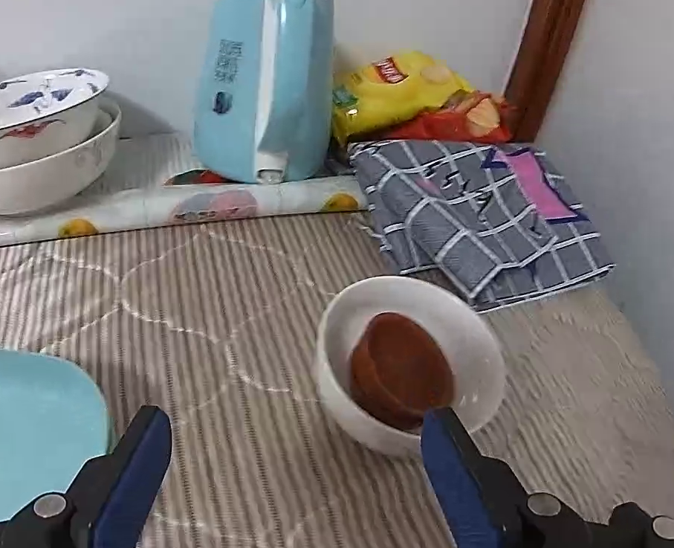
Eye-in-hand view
(1) I need the actual distance from pixel [520, 35] to pixel [201, 120], not the on-screen one. Report lengths in cm. Return JSON.
Solution: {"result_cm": 52}
(2) I need the actual distance from pixel [5, 434] to pixel [27, 79], not the on-screen one. Report lengths in cm. Return JSON.
Solution: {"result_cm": 39}
(3) I need the actual distance from pixel [272, 494] to pixel [573, 163], not the on-screen one. Report lengths in cm. Return JSON.
Solution: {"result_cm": 63}
(4) Can you tell how much farther the camera is from pixel [520, 35] than from pixel [27, 79], in cm? Return JSON.
Solution: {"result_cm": 22}
(5) please estimate depth for pixel [5, 434]
Report lengths in cm. Return JSON.
Solution: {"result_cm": 21}
(6) Is pixel [573, 163] further away from the camera than pixel [272, 494]? Return JSON.
Solution: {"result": true}
(7) What's the distance to pixel [85, 385] from the camera position, in cm? Return JSON.
Solution: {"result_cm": 22}
(8) From the camera, how far is pixel [201, 120], in cm? Return JSON.
Solution: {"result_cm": 43}
